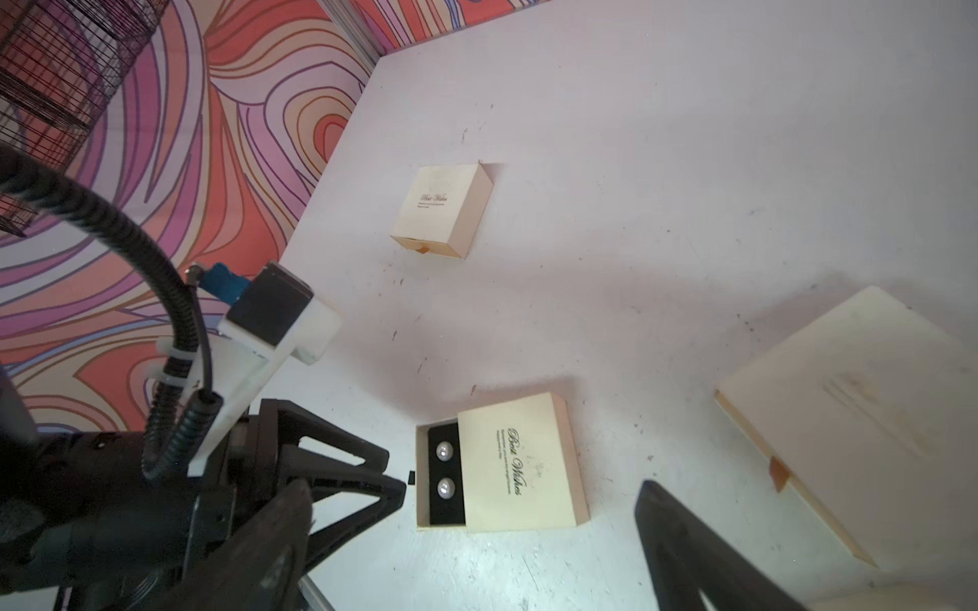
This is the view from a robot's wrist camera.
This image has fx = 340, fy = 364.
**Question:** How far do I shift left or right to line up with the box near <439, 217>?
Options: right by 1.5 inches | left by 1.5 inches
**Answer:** left by 1.5 inches

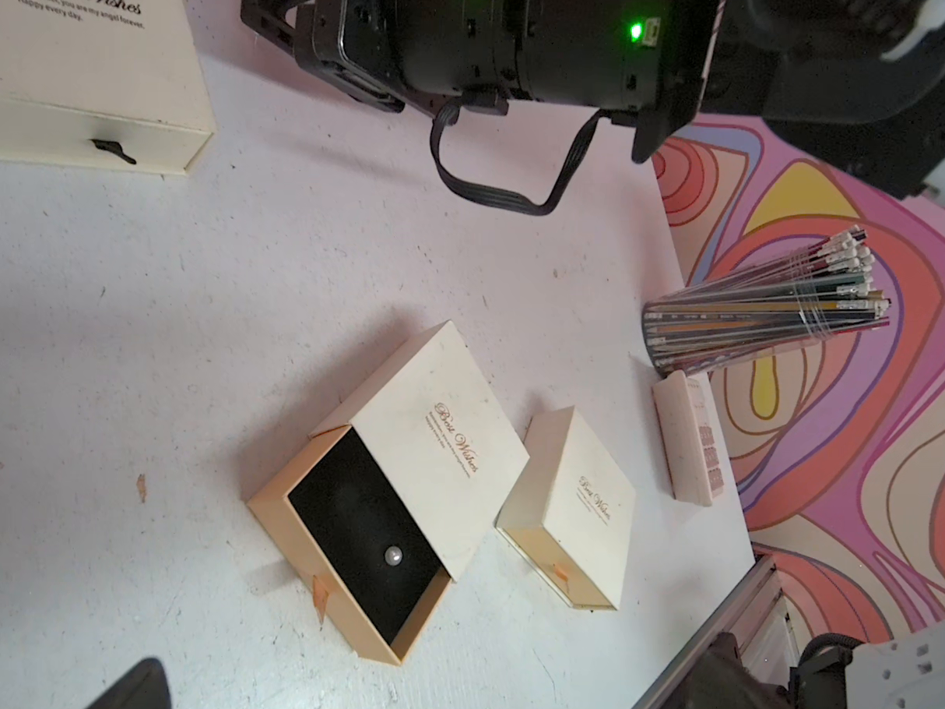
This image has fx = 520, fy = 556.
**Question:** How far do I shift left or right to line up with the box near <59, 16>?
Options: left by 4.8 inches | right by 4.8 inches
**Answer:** left by 4.8 inches

